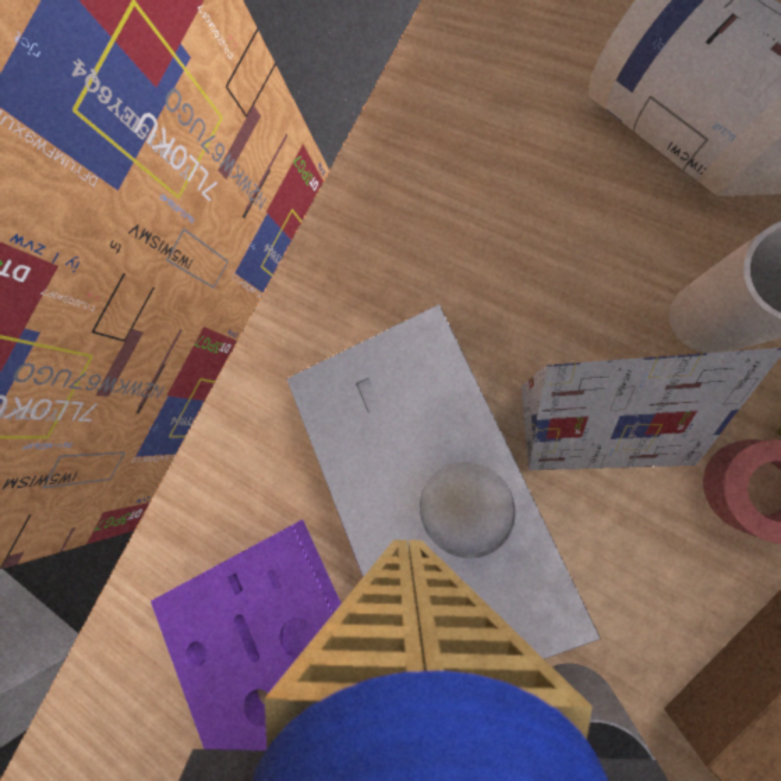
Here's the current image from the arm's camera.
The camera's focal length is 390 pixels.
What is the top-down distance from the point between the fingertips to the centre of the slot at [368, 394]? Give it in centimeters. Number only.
7.6
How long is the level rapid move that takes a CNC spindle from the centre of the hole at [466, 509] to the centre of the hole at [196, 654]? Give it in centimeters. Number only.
20.1
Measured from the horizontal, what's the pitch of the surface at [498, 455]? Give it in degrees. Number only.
0
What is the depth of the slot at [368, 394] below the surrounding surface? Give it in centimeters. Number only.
0.4
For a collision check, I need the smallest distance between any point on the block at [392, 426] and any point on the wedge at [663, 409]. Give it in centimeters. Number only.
0.8
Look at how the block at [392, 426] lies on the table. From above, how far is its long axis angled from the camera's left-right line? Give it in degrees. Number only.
66
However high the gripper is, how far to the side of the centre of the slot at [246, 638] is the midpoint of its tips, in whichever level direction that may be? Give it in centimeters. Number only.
14.5
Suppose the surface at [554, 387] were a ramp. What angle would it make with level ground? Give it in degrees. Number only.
55
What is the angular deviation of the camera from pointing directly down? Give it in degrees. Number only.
12
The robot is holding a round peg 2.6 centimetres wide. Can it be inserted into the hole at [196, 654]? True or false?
false
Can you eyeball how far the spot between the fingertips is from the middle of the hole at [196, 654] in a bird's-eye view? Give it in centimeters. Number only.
18.1
